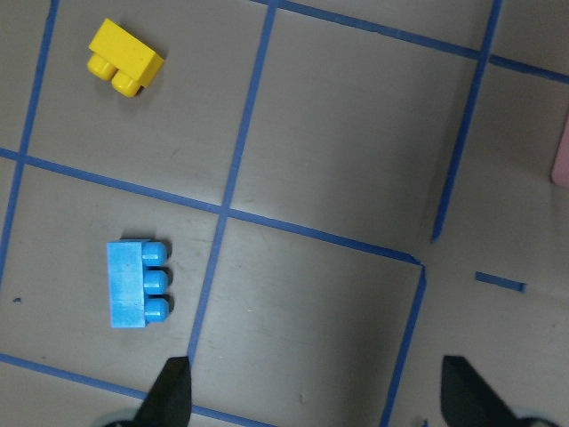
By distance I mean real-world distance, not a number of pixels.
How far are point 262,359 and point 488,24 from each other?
18.00 inches

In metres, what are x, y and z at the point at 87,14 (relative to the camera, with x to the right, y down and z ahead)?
(-0.224, -0.226, 0.462)

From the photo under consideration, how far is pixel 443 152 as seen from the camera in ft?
1.53

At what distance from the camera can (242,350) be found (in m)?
0.48

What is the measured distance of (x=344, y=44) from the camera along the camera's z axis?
1.507 ft

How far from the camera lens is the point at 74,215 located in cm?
47.6

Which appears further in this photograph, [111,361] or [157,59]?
[111,361]

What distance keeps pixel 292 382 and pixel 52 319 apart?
0.29 metres

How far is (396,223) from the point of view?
18.55 inches

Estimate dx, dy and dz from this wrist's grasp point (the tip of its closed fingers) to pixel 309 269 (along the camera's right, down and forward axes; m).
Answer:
(0.014, 0.006, 0.315)

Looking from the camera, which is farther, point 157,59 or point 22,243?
point 22,243

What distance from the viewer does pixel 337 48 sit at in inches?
18.10

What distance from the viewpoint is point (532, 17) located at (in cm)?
45.4

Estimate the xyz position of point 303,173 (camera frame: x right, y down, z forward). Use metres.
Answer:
(0.019, -0.048, 0.469)

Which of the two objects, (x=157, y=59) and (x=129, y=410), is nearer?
(x=157, y=59)

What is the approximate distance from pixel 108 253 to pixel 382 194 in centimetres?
31.0

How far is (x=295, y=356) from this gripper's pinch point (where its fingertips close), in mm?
339

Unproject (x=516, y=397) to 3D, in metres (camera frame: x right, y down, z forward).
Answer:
(0.269, 0.213, 0.481)

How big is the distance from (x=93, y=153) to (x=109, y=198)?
55 millimetres

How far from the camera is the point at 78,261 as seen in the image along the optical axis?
480 millimetres

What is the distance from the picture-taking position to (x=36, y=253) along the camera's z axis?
479 millimetres

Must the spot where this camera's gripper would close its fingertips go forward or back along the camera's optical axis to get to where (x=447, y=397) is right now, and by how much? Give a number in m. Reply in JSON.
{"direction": "back", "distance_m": 0.020}

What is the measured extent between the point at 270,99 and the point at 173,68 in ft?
0.38

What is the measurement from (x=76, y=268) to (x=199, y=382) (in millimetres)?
196

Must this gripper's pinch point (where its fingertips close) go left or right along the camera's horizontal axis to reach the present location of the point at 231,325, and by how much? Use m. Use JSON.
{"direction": "left", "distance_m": 0.077}
